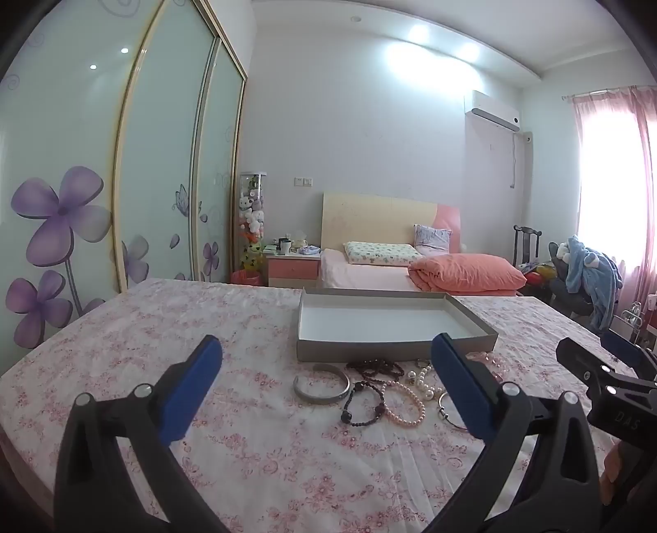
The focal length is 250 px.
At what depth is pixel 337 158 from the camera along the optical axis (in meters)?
2.32

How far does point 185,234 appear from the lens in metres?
1.46

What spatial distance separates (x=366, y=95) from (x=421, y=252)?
171.4 cm

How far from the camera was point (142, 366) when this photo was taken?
252mm

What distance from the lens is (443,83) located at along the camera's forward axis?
2127mm

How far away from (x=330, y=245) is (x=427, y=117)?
5.875 feet

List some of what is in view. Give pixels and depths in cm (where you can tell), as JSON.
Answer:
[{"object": "silver cuff bangle", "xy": [322, 386]}, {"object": "shallow grey box", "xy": [393, 351], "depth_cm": 33.0}, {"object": "white pearl string", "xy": [425, 381]}, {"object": "nightstand", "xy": [294, 267], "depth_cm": 218.8}, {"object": "bed", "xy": [410, 267]}, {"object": "pink pearl bracelet", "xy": [406, 403]}]

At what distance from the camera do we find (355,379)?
0.977ft

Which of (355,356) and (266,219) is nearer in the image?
(355,356)

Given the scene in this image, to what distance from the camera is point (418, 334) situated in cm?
41.2

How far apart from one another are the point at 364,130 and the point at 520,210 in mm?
2311

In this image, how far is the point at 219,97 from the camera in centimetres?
154.9

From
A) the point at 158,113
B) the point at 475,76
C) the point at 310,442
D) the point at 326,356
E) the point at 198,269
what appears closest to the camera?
the point at 310,442

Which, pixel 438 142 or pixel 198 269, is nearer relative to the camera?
pixel 198 269

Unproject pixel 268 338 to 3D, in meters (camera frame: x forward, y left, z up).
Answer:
(0.378, 0.093, -0.111)

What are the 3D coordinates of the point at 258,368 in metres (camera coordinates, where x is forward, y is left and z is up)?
(0.303, 0.090, -0.132)

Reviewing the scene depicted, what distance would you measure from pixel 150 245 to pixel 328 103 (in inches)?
83.38

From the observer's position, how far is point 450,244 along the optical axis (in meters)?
2.46
